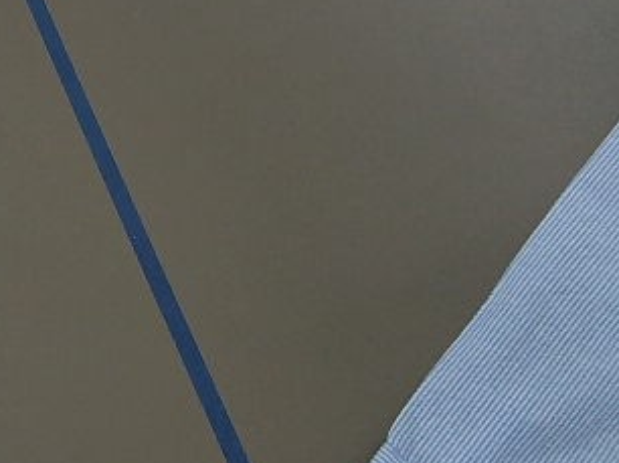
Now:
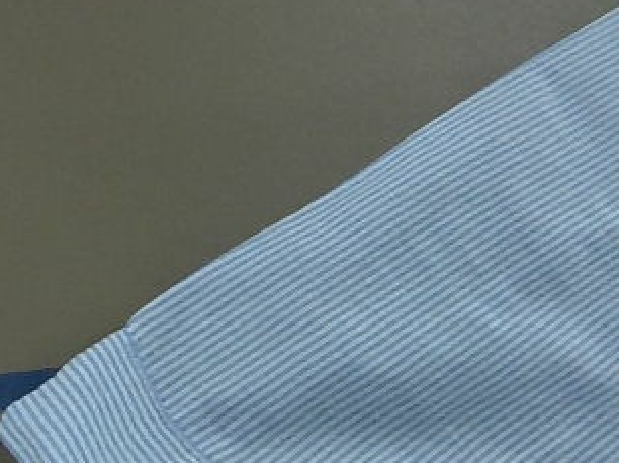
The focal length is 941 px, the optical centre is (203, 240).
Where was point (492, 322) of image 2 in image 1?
[600, 365]
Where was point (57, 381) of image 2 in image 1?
out of view
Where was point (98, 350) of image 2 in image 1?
[376, 459]
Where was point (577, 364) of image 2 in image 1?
out of view
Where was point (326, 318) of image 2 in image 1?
[499, 397]
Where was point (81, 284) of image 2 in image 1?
[353, 422]
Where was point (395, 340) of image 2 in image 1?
[544, 396]
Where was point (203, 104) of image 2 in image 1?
[381, 288]
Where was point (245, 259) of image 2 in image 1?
[440, 377]
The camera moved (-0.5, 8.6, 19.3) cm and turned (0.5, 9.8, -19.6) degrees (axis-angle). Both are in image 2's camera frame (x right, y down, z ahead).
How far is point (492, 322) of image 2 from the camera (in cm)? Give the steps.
In image 1: (600, 365)
Lens distortion: small
With the camera's turn undone = (600, 365) rotated by (-0.5, -9.8, 19.6) degrees = (363, 460)
Shift in y = 460 − 322 = 138 px
Pixels from centre = 460 − 240 = 220 px
Depth = (focal length × move down − pixels from centre × move ahead) / shift = (941 × 8.6 − 220 × 19.3) / 138 = (8092.6 − 4246) / 138 = 3846.6 / 138 = 27.9 cm
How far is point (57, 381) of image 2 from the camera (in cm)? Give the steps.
In image 1: out of view, so can't triangulate
Estimated depth ≈ 24.4 cm
